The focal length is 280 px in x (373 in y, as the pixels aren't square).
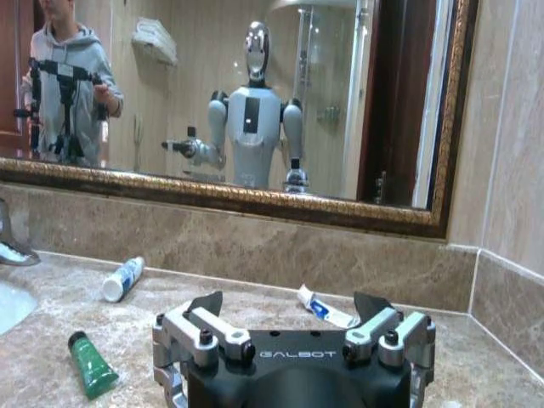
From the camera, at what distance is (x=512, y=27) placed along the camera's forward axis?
1.850 ft

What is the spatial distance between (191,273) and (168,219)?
11.5 centimetres

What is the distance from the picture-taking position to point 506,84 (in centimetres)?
57.2

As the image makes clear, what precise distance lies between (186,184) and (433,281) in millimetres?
614

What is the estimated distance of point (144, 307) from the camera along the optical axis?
1.744ft

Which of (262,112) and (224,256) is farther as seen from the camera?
(262,112)

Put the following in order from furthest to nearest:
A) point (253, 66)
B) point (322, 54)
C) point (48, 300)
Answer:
point (322, 54), point (253, 66), point (48, 300)

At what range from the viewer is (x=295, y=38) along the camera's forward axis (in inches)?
91.13

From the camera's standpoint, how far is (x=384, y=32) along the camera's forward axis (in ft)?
5.45

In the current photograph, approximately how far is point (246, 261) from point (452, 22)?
2.082 ft

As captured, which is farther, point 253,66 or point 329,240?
point 253,66

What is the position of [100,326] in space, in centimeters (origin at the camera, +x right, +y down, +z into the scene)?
(-28.9, 14.6, 45.9)

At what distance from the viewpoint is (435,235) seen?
2.119 feet

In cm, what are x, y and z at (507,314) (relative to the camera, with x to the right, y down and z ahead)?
(45.1, 15.2, 53.2)

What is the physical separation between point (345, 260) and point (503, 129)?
0.39 m

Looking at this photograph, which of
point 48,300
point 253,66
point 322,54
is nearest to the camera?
point 48,300

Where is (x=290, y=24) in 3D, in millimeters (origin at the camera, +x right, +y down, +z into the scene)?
(132, -1167, 2312)

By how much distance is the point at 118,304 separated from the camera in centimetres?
52.9

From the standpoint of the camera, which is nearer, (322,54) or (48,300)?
(48,300)

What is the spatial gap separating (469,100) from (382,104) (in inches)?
44.98

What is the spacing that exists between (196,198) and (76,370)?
1.185ft

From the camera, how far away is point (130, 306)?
0.53 m

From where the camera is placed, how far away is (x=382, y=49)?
1.67m
